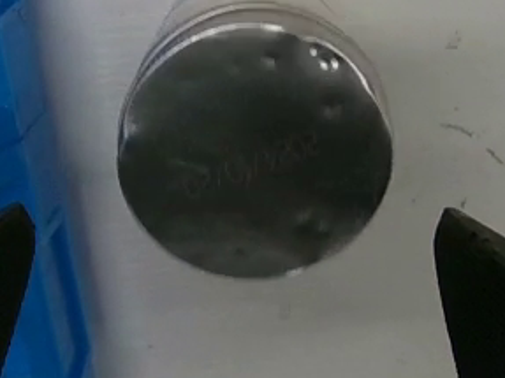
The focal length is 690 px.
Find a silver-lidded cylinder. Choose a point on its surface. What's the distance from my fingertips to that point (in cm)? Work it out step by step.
Where the fingertips would meet: pixel (231, 221), depth ≈ 14.9 cm
Silver-lidded cylinder: pixel (254, 160), depth ≈ 13.8 cm
Ahead = object depth - fingertip depth = 13.8 - 14.9 = -1.1 cm
Right of the fingertips ≈ 0.5 cm
Down from the fingertips ≈ -1.3 cm
Total distance = √(ahead² + right² + down²) = √((-1.1)² + 0.5² + (-1.3)²) = 1.8 cm
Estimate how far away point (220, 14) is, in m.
0.135
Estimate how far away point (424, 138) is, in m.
0.299
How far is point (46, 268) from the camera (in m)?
0.260
